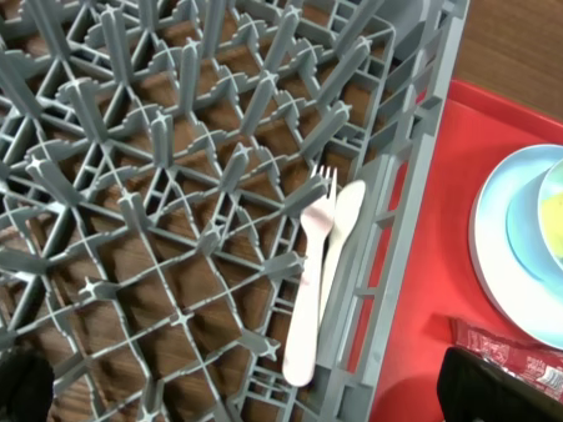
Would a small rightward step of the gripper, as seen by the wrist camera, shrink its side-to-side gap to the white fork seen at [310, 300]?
Yes
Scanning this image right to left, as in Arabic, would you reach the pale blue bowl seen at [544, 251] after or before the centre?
Before
